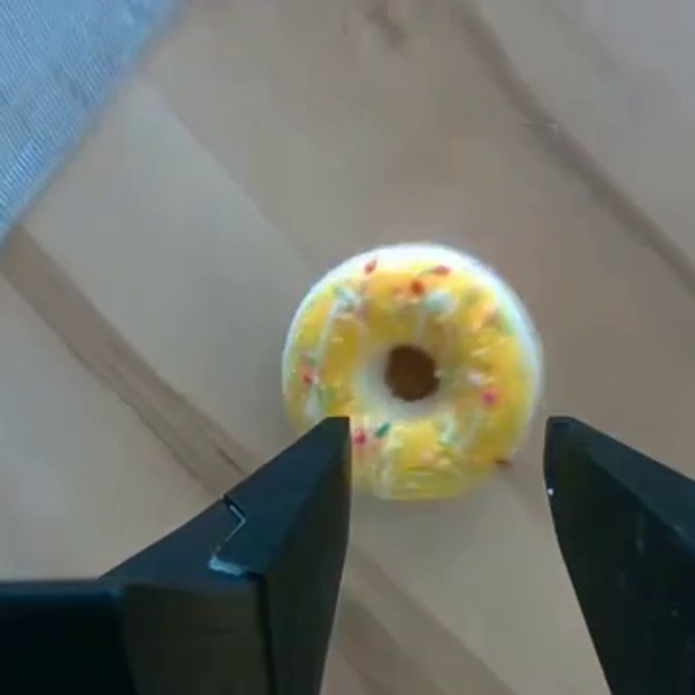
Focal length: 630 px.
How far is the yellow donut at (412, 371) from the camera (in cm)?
12.2
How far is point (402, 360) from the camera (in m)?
0.125
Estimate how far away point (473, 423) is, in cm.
11.9
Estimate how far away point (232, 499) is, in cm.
7.5
